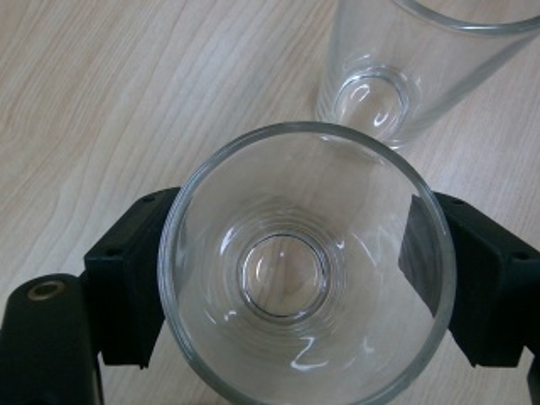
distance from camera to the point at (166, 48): 20.8 centimetres
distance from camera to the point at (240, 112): 20.1 centimetres
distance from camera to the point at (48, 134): 19.7 centimetres
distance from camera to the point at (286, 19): 21.3 centimetres
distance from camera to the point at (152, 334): 8.2 centimetres
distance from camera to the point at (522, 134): 19.9 centimetres
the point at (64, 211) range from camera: 18.9 centimetres
